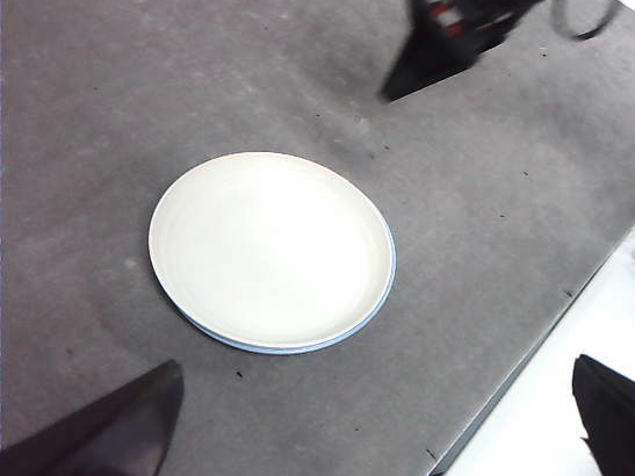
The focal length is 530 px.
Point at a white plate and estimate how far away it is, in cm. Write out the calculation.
Position in the image: (272, 251)
Opposite edges: (150, 229), (393, 277)
Apparent span = sqrt((393 - 150)^2 + (277 - 229)^2) = 248 px
True span ≈ 21.1 cm
Depth = focal length * true span / apparent span = 530 * 21.1 / 248 = 45.1 cm
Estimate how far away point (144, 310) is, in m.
0.423
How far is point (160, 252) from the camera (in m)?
0.441
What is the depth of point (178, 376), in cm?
12.1
